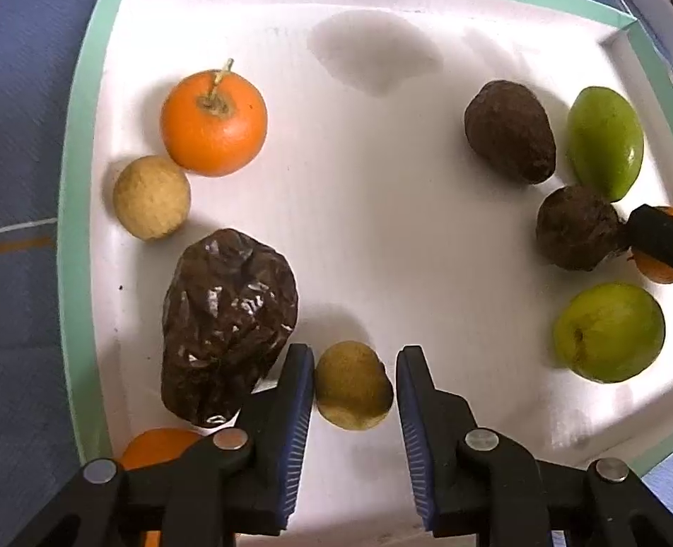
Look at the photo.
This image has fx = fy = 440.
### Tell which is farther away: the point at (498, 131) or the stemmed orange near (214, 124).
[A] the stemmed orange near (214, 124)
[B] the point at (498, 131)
[B] the point at (498, 131)

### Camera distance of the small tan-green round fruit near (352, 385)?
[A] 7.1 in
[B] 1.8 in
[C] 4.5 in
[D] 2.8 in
[C] 4.5 in

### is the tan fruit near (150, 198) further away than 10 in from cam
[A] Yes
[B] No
[B] No

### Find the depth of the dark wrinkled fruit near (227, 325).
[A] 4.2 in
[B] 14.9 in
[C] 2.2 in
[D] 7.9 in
[A] 4.2 in

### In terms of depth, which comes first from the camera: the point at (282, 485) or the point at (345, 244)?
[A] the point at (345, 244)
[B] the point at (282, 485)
[B] the point at (282, 485)

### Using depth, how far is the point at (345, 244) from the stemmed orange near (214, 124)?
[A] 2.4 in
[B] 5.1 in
[A] 2.4 in

